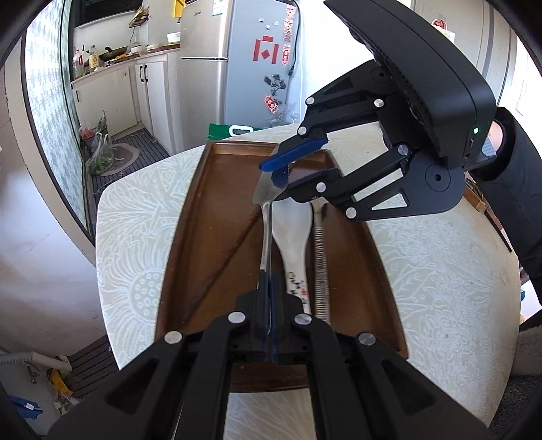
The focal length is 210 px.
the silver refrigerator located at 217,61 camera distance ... 566mm
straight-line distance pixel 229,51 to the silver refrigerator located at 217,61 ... 59mm
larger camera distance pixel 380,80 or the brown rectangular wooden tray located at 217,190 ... The brown rectangular wooden tray located at 217,190
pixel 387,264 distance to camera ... 194mm
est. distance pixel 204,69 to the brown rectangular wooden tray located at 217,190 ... 740mm
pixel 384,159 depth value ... 109mm
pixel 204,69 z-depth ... 635mm
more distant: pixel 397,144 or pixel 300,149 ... Pixel 300,149
